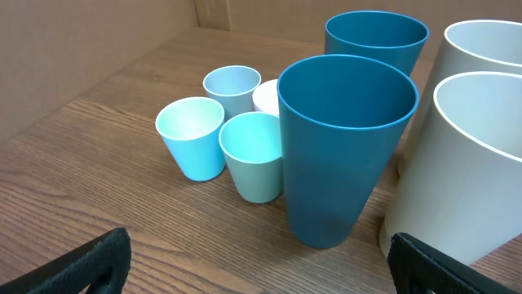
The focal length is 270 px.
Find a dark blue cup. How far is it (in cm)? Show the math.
Position in the image: (348, 97)
Edge pixels: (287, 206), (366, 58)
Size in the image = √((366 − 287)² + (206 − 58)²) = 168 px
True size ≈ 14.4 cm
Depth = focal length × true size / size in the image = 270 × 14.4 / 168 = 23.1 cm
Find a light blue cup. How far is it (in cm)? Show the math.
Position in the image: (191, 118)
Edge pixels: (190, 97), (190, 179)
Size in the image = 179 − 97 = 82 px
True size ≈ 10.0 cm
Depth = focal length × true size / size in the image = 270 × 10.0 / 82 = 32.9 cm
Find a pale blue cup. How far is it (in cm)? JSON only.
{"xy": [231, 82], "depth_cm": 38.5}
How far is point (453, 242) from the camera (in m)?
0.183
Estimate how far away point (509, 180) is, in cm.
13.4
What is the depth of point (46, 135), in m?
0.417
